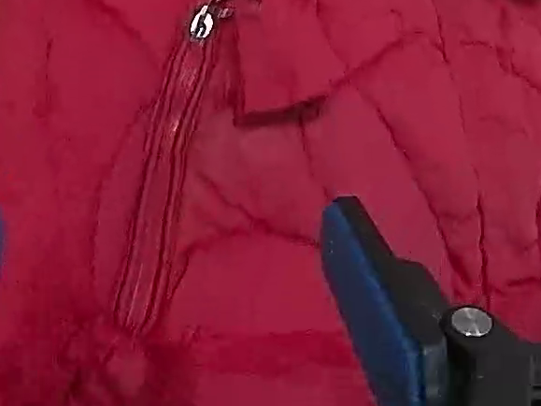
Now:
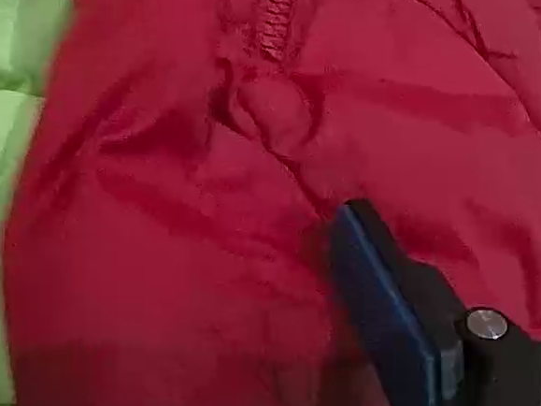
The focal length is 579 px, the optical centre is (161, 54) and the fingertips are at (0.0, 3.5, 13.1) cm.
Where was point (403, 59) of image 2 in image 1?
[274, 308]
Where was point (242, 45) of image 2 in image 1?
[106, 327]
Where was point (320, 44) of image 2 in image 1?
[183, 311]
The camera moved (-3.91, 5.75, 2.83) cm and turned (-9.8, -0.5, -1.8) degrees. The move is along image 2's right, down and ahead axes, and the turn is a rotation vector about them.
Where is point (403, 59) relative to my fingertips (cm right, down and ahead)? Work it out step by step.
Match in image 1: (274, 308)
Lens distortion: too large to triangulate
Depth: about 17.4 cm
Right of the camera: about 7.8 cm
Down from the camera: about 0.2 cm
Offset = (right, down, depth) - fingertips = (7.8, 0.2, 17.4) - (0.0, 3.5, 13.1) = (7.8, -3.3, 4.3) cm
Between the fingers? no
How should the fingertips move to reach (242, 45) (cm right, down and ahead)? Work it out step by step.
Match in image 1: (106, 327)
Lens distortion: too large to triangulate
Depth: about 15.1 cm
Right of the camera = (x - centre x) * depth / focal length = (242 - 161) * 15.1 / 579 = 2.1 cm
Down from the camera = (y - centre y) * depth / focal length = (45 - 54) * 15.1 / 579 = -0.2 cm
Offset = (right, down, depth) - fingertips = (2.1, -0.2, 15.1) - (0.0, 3.5, 13.1) = (2.1, -3.7, 2.0) cm
Between the fingers? no
